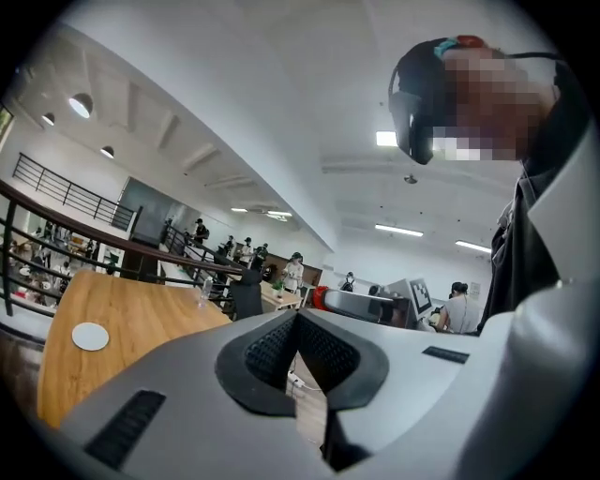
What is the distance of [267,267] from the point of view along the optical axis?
5891 millimetres

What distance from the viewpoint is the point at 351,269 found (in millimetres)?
4504

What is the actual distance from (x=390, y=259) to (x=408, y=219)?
55.41 inches

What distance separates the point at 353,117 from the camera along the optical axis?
1.683m

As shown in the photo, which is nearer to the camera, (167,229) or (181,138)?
(181,138)

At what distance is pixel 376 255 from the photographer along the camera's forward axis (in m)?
4.309

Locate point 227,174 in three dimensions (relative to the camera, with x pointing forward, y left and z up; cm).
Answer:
(451.1, 253.7, 240.2)

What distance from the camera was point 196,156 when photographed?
3.783 m

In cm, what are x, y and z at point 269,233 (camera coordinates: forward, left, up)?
(616.4, 127.1, 35.5)

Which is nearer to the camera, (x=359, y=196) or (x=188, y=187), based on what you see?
(x=359, y=196)

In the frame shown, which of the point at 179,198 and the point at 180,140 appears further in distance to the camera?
the point at 179,198

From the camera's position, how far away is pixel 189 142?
125.93 inches

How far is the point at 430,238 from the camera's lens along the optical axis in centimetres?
359.4

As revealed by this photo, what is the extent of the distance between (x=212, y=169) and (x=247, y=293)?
5038 mm

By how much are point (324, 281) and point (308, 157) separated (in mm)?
3801

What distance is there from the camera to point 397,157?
2.002 m

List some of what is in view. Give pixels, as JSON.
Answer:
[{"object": "small white round plate", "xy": [91, 337]}, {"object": "tabletop", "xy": [141, 315]}]

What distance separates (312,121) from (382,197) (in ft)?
7.448
